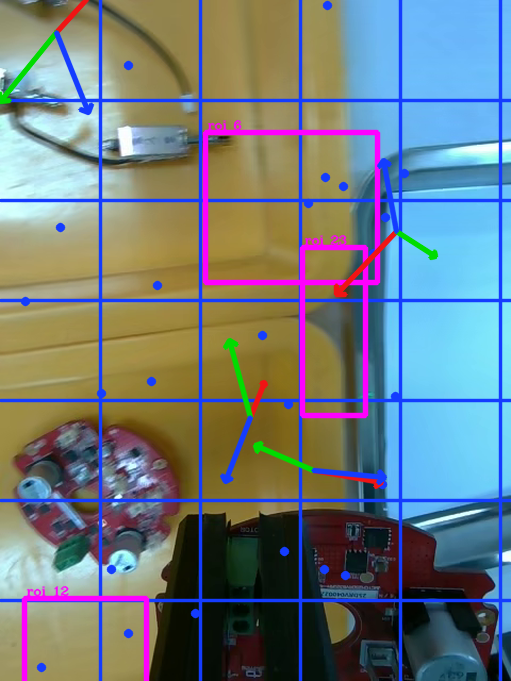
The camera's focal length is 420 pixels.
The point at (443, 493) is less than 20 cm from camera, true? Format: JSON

{"estimate": false}

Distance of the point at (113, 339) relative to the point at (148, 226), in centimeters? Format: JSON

{"estimate_cm": 7.9}

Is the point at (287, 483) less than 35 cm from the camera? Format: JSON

{"estimate": true}

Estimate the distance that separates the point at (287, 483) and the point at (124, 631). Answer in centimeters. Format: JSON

{"estimate_cm": 15.0}

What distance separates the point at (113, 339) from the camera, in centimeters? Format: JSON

{"estimate_cm": 16.2}

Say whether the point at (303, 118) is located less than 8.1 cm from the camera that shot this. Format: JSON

{"estimate": false}

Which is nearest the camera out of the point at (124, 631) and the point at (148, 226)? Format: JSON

{"estimate": "point at (148, 226)"}

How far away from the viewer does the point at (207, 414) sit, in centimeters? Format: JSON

{"estimate_cm": 24.2}

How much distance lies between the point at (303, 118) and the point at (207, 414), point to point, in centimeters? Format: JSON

{"estimate_cm": 16.1}

